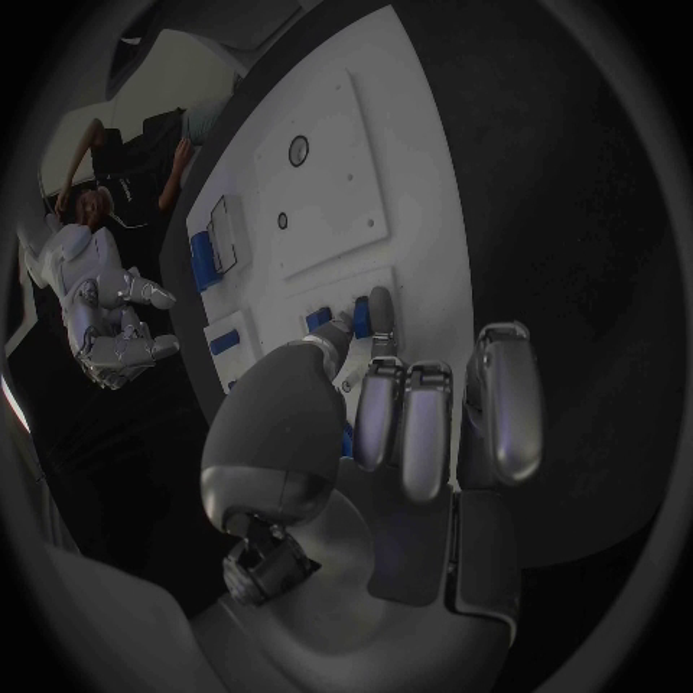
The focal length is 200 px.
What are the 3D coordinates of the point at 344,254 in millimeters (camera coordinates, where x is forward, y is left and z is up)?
(148, 4, 59)

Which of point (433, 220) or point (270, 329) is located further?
point (270, 329)

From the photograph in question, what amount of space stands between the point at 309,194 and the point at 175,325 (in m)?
0.589

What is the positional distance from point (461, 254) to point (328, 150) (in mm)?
113

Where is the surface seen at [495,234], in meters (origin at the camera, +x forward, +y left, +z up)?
(0.100, -0.095, 0.059)

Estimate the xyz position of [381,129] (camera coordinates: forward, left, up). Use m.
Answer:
(0.105, -0.022, 0.123)

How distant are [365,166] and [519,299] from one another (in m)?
0.127

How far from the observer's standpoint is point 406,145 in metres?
0.102

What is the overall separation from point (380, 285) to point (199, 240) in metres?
0.247

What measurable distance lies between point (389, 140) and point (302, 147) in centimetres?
7.2

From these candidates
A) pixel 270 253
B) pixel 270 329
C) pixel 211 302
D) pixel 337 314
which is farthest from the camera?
pixel 211 302

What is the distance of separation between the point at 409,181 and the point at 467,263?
5.8 cm

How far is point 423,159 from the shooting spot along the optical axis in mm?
101

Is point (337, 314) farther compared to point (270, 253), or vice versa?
point (270, 253)

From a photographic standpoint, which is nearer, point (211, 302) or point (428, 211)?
point (428, 211)

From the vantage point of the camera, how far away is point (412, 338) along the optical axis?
0.144 m

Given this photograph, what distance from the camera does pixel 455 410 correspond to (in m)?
0.142

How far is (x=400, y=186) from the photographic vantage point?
11.4 centimetres

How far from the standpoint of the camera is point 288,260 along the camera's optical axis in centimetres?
16.6

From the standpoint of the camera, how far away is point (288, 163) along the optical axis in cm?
13.6

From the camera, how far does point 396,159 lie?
0.356ft

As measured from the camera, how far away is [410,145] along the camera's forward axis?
3.98 inches

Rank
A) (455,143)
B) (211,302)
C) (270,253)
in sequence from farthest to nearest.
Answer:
(211,302) → (270,253) → (455,143)
